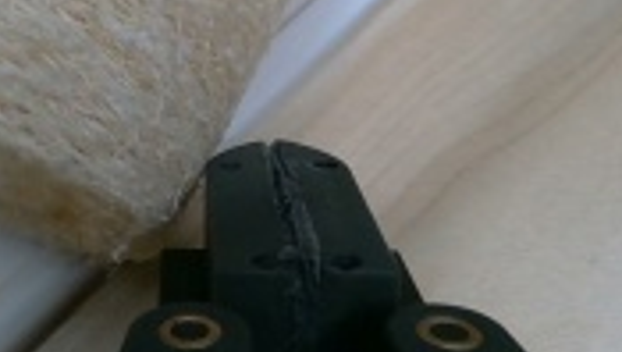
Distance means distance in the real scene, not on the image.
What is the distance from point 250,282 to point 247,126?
0.052 meters

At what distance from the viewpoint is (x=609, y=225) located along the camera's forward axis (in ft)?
0.442

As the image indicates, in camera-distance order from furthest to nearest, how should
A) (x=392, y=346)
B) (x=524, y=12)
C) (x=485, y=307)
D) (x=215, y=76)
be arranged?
(x=524, y=12) → (x=485, y=307) → (x=215, y=76) → (x=392, y=346)

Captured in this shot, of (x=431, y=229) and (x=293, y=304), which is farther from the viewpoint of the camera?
(x=431, y=229)

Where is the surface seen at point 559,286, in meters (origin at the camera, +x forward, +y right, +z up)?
(0.129, 0.039, -0.017)

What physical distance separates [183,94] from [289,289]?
0.102 ft

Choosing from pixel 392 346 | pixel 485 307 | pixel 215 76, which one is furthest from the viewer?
pixel 485 307

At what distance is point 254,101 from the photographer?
12.4 centimetres

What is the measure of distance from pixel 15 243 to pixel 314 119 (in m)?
0.053

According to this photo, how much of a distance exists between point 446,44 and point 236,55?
53 mm

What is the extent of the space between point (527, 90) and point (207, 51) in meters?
0.068

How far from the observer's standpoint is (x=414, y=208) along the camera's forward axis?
5.06 inches

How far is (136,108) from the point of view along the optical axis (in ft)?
0.294

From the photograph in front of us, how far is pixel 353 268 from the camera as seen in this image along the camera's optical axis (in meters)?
0.079

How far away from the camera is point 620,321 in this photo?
0.129 meters

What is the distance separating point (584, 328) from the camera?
0.417ft

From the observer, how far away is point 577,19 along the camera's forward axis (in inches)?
5.89

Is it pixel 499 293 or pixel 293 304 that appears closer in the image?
pixel 293 304

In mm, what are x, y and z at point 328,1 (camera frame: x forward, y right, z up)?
(134, 3, 30)

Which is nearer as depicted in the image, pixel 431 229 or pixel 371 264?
pixel 371 264

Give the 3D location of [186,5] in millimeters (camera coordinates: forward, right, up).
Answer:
(92, -15, 21)

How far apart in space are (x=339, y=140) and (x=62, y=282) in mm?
51

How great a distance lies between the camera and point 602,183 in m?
0.138
